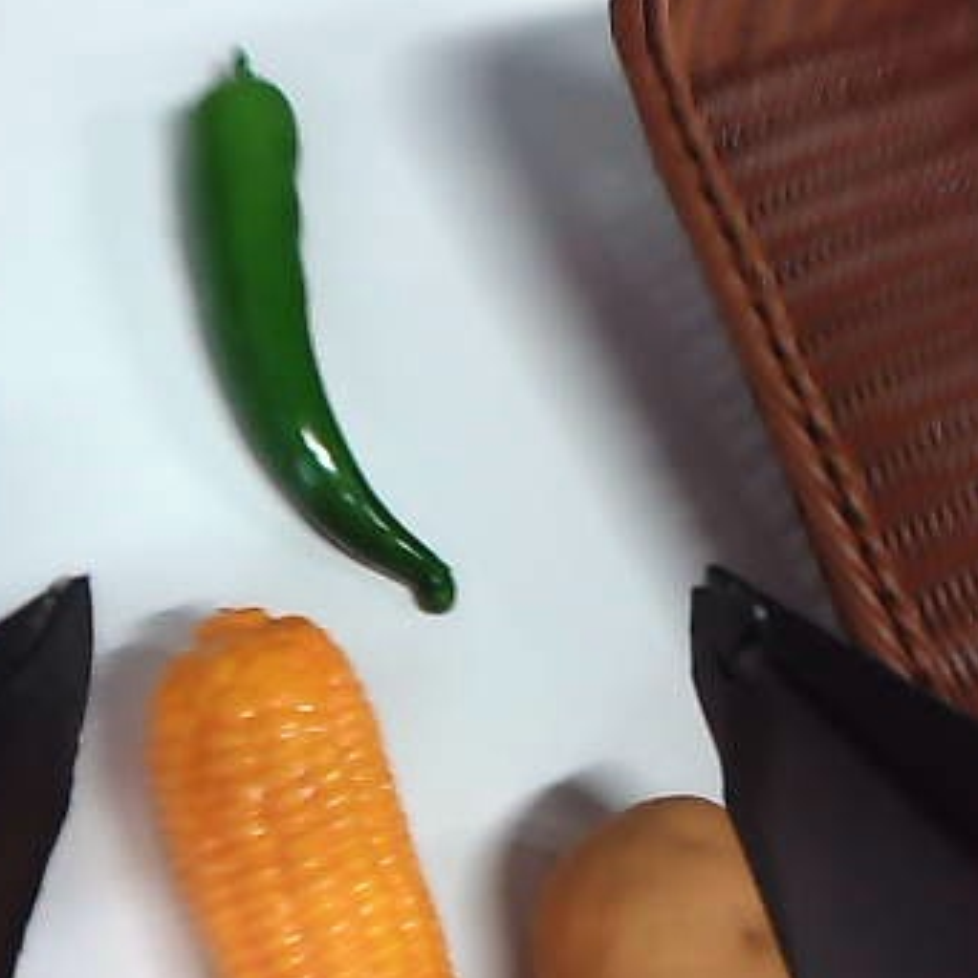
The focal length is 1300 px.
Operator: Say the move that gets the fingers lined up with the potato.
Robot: 5.5 centimeters to the right, 14.2 centimeters down.
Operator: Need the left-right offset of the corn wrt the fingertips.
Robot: 2.4 centimeters to the left.
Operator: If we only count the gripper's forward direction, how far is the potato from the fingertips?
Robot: 10.0 centimeters.
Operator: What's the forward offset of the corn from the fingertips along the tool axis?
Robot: 10.2 centimeters.
